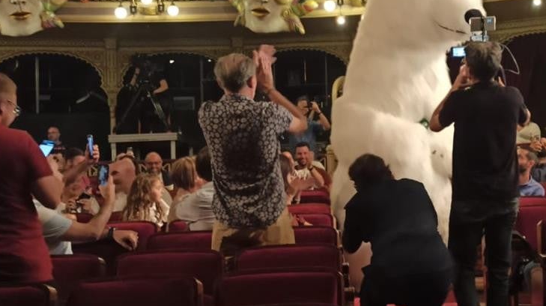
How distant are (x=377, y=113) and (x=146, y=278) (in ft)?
8.03

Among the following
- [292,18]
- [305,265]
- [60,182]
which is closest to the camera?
[60,182]

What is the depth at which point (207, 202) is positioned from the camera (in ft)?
15.9

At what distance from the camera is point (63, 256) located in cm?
356

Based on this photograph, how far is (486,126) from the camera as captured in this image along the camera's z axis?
3742 mm

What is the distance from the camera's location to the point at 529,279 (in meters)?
4.63

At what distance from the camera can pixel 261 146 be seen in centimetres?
368

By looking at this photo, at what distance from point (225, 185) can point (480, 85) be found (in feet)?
3.97

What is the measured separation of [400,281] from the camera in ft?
10.8

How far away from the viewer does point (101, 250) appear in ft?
13.8

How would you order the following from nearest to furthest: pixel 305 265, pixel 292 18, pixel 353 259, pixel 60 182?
pixel 60 182
pixel 305 265
pixel 353 259
pixel 292 18

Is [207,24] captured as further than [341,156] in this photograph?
Yes

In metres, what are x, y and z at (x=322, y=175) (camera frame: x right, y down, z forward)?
(0.45, 0.20, 7.92)

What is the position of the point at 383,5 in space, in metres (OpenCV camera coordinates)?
(0.68, -0.90, 5.28)

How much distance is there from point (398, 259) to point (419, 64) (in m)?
2.11

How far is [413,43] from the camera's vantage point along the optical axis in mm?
5145

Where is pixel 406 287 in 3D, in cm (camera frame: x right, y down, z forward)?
(51, 51, 329)

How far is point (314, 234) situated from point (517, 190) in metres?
1.11

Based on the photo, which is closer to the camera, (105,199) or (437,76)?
(105,199)

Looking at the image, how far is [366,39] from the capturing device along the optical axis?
5311 mm

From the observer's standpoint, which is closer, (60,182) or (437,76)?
(60,182)

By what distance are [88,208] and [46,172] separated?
4.06 m

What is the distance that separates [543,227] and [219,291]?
205 centimetres
